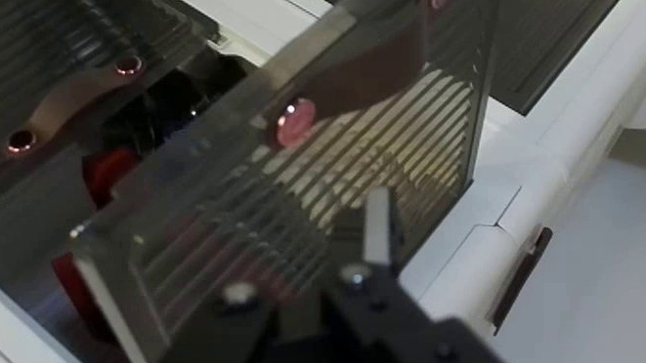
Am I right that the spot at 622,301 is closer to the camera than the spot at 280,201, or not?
No
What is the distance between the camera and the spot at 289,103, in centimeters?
21
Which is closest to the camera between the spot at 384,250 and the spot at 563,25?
spot at 384,250
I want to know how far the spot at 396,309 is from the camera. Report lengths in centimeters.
11
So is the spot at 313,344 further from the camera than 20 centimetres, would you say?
No
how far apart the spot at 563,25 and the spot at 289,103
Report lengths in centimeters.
36
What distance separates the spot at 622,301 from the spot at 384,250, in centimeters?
73
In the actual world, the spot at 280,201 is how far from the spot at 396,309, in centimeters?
13
